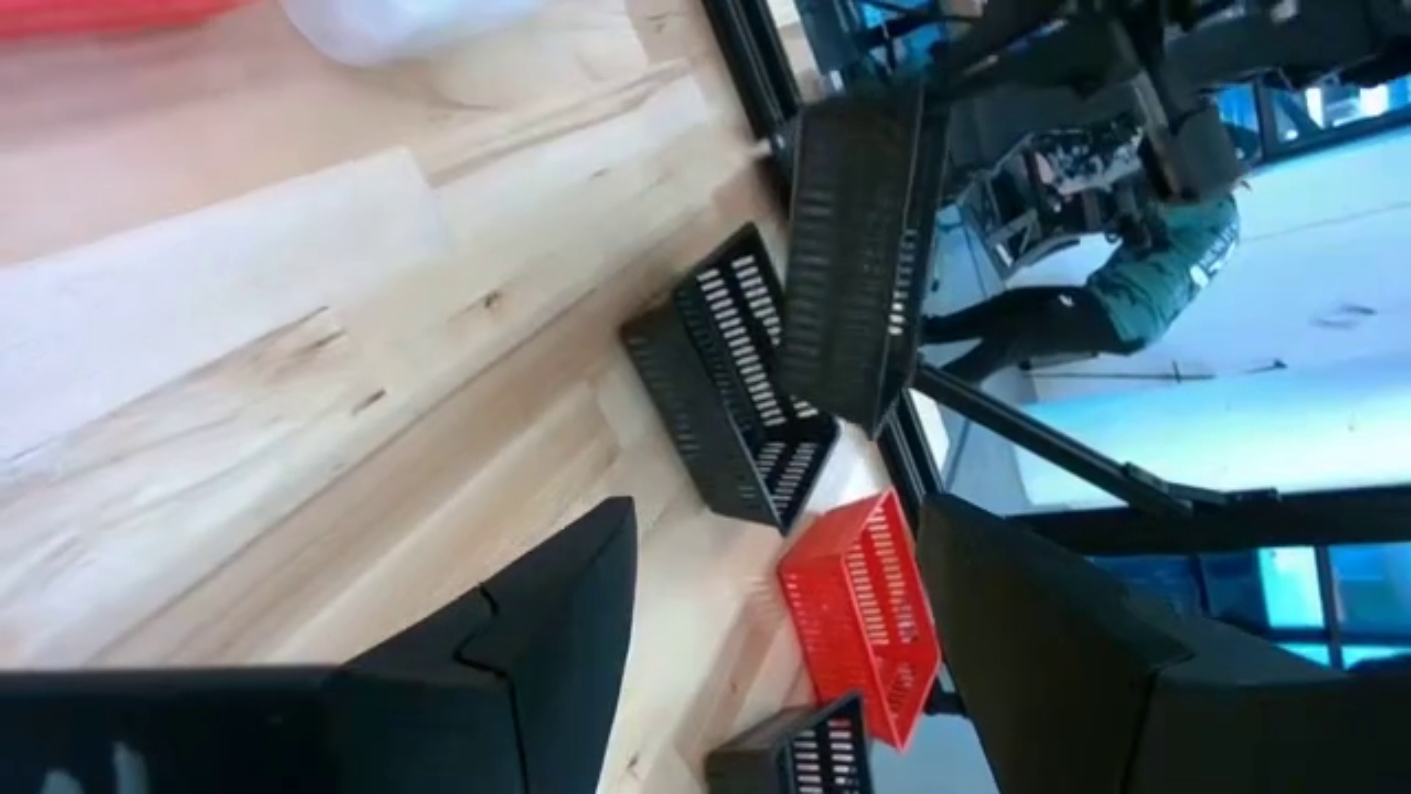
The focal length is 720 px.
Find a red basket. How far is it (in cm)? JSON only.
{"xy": [845, 605], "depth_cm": 47.8}
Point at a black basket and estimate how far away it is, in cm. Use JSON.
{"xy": [821, 750], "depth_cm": 45.4}
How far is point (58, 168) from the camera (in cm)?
20.6
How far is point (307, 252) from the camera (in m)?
0.262
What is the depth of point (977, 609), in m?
0.086
